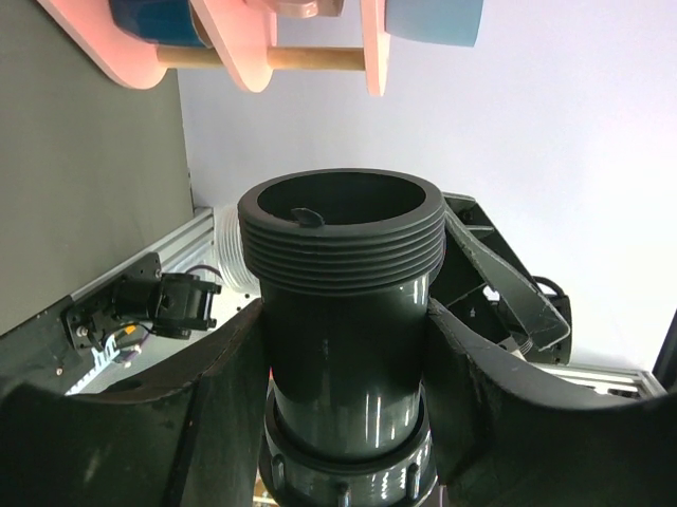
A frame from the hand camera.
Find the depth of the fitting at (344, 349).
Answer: 4.4 inches
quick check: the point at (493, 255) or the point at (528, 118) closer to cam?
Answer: the point at (493, 255)
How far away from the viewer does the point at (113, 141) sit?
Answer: 22.3 inches
